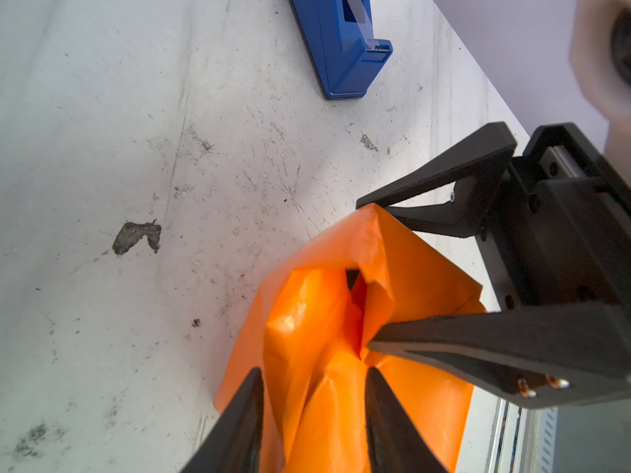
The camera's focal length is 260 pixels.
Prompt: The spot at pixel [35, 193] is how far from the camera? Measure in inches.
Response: Close to 6.8 inches.

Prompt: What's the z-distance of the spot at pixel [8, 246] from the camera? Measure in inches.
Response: Estimated at 6.4 inches.

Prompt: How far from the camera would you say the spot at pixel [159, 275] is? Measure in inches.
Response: The depth is 7.8 inches.

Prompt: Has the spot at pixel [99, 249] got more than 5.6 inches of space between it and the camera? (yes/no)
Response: Yes.

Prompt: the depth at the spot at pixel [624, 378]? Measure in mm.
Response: Roughly 72 millimeters.

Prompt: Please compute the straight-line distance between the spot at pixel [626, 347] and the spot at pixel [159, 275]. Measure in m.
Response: Approximately 0.237 meters.

